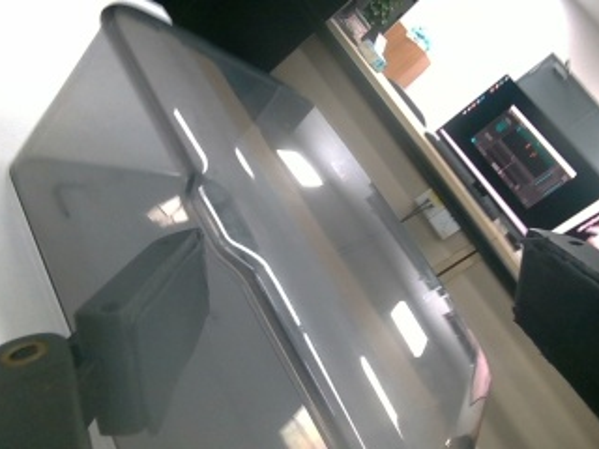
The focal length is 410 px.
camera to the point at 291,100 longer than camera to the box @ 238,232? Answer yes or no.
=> yes
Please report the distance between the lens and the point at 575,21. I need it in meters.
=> Looks like 3.250 meters.
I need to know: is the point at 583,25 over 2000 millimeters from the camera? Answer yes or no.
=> yes
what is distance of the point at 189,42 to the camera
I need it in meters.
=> That's 0.206 meters.
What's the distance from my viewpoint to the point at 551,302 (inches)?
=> 3.2 inches or so.
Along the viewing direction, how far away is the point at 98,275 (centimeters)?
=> About 17.2 centimeters.
